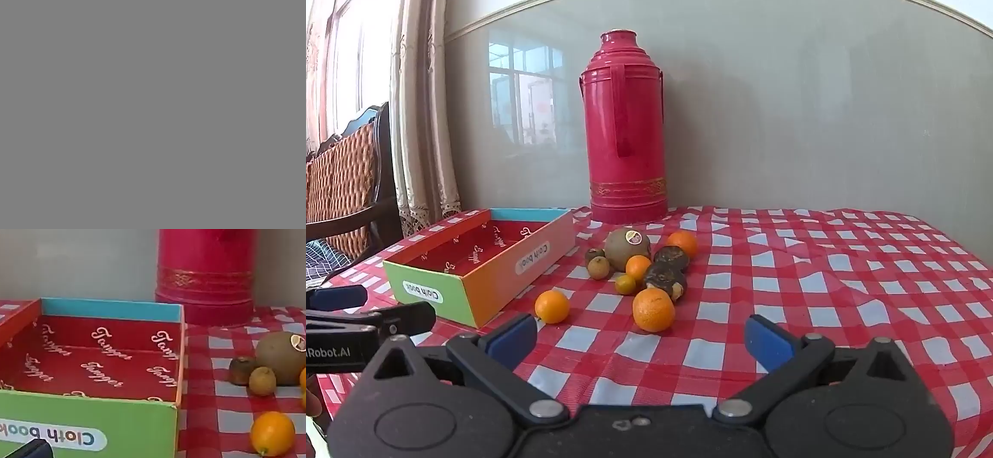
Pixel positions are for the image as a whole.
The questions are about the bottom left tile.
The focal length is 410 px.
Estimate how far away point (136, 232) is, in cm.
67.5
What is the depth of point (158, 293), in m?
0.595
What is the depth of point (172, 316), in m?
0.448
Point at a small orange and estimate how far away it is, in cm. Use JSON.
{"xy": [272, 432], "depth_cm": 27.2}
